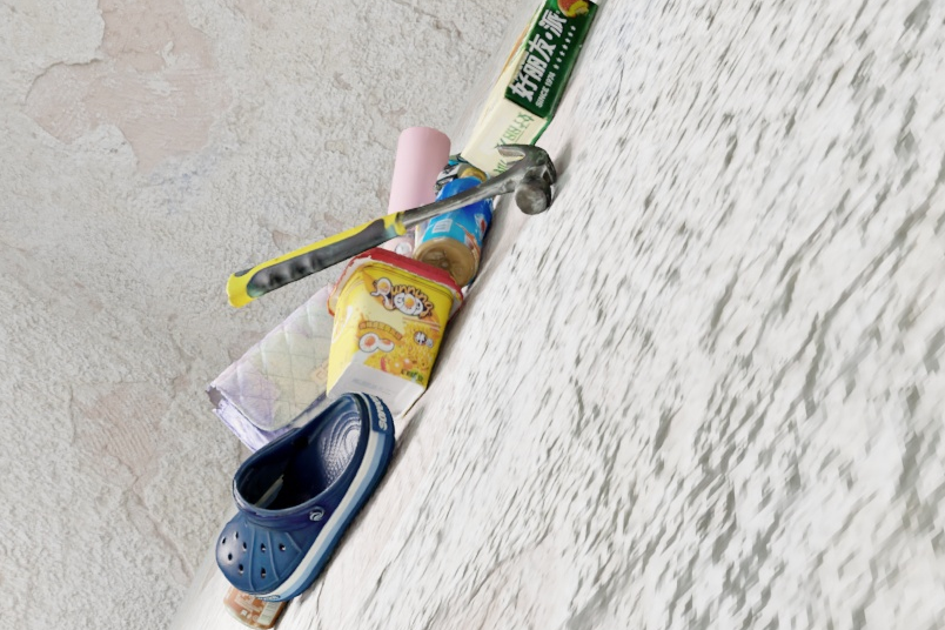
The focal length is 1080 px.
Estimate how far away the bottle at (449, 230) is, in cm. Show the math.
Edges: (479, 169), (436, 267)
Physical size ≈ 11.2 cm
Apparent size = sqrt((479 - 436)^2 + (267 - 169)^2) = 107 px
Depth = focal length * physical size / apparent size = 1080 * 11.2 / 107 = 113.0 cm
